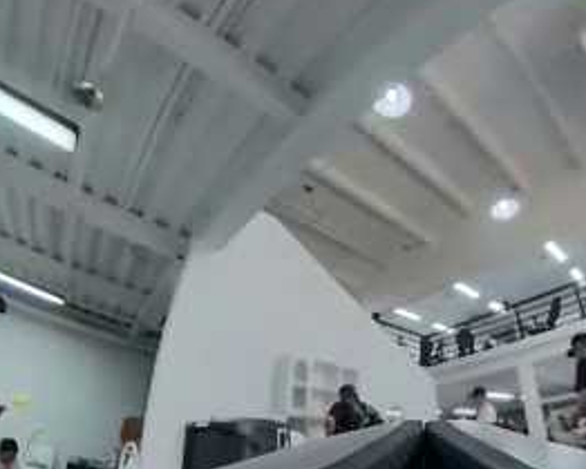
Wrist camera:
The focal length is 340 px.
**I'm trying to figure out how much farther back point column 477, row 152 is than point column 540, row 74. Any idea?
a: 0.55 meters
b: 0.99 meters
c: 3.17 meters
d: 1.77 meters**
d

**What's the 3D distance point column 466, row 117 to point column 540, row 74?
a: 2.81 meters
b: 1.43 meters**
b

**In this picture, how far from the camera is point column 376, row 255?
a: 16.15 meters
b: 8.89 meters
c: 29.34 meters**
b

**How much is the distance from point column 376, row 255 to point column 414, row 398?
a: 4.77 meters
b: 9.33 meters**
a

